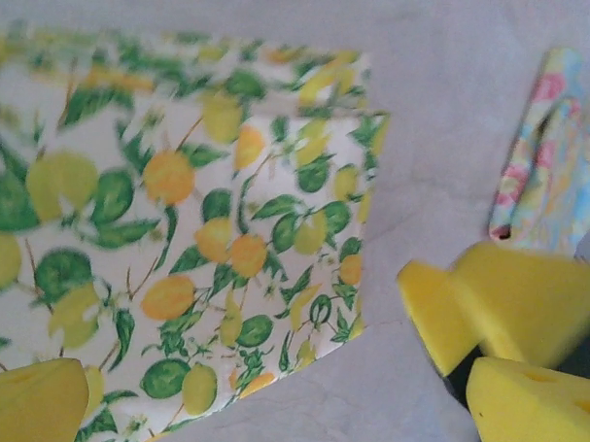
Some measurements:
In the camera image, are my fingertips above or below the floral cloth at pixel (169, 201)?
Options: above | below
below
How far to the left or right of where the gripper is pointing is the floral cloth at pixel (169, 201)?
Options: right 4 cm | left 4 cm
left 4 cm
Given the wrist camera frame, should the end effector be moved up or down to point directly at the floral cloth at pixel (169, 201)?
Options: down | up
up
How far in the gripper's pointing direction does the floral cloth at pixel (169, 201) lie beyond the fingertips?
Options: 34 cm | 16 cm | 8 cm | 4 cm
8 cm
